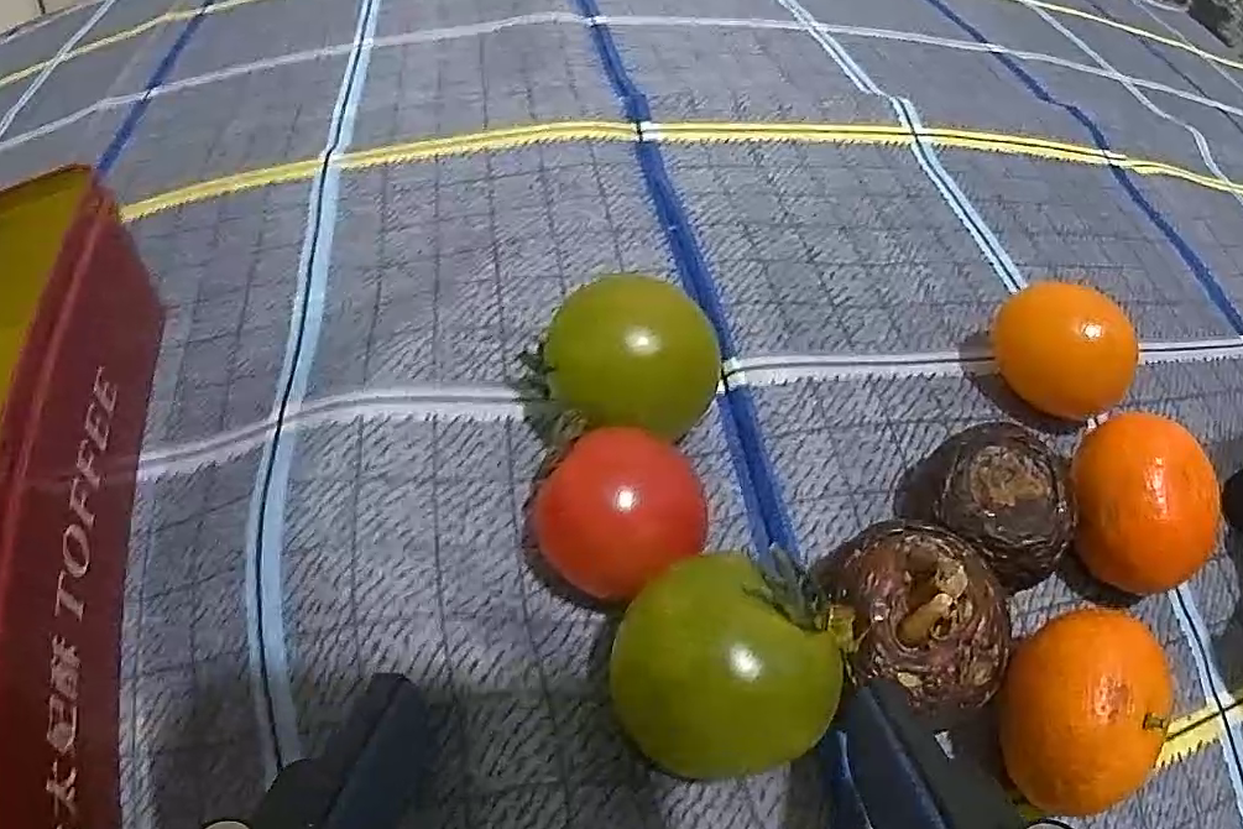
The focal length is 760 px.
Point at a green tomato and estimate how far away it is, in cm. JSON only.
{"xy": [716, 684], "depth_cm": 10.6}
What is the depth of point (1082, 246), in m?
0.224
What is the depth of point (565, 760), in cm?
12.6
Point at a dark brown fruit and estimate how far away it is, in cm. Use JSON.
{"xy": [929, 606], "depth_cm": 12.3}
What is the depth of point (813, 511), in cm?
15.8
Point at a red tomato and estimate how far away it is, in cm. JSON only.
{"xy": [620, 505], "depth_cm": 12.8}
